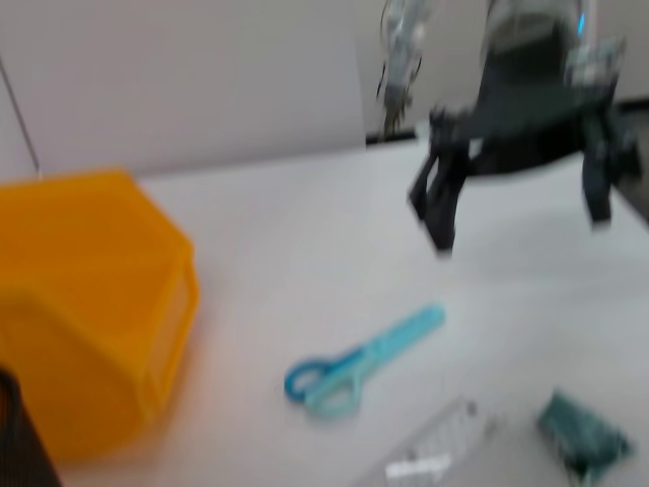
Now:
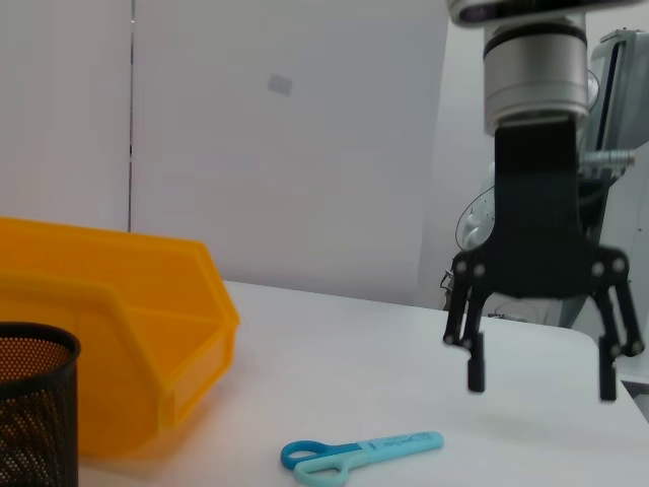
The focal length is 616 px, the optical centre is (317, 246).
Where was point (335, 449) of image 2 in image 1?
[339, 363]
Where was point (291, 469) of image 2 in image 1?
[300, 400]
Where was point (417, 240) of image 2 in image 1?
[352, 77]
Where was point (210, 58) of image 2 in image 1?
out of view
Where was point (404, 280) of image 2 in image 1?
[348, 124]
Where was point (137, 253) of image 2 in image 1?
[45, 207]
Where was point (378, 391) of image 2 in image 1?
[361, 271]
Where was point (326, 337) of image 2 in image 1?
[287, 220]
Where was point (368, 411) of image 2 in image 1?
[358, 300]
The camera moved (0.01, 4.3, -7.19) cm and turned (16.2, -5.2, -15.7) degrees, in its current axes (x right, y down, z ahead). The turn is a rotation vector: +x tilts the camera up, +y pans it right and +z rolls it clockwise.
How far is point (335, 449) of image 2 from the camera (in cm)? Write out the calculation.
In image 1: (339, 363)
Lens distortion: small
Without the rotation = (339, 363) rotated by (-16.2, 5.2, 15.7) degrees = (338, 568)
Parallax in y = 568 − 449 = 119 px
Pixels from centre = 568 − 246 = 322 px
Depth = (focal length × move down − pixels from centre × move ahead) ÷ parallax = (616 × 4.3 − 322 × (-7.19)) ÷ 119 = (2648.8 − (-2315.18)) ÷ 119 = 4963.98 ÷ 119 = 41.7 cm
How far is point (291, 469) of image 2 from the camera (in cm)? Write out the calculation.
In image 1: (300, 400)
Lens distortion: small
Without the rotation = (300, 400) rotated by (-16.2, 5.2, 15.7) degrees = (285, 598)
Parallax in y = 598 − 469 = 129 px
Pixels from centre = 598 − 246 = 352 px
Depth = (focal length × move down − pixels from centre × move ahead) ÷ parallax = (616 × 4.3 − 352 × (-7.19)) ÷ 129 = (2648.8 − (-2530.88)) ÷ 129 = 5179.68 ÷ 129 = 40.2 cm
